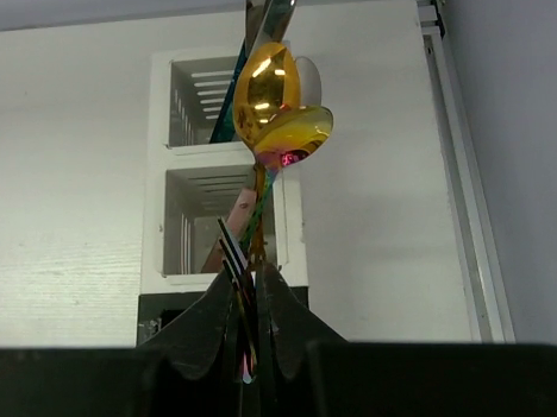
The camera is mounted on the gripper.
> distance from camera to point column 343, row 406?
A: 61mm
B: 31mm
B
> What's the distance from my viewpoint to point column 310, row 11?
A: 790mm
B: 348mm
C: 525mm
C
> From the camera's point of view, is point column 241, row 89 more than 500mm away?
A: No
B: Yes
A
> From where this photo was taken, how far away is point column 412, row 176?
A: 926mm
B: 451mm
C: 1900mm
B
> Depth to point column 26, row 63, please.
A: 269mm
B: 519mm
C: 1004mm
B
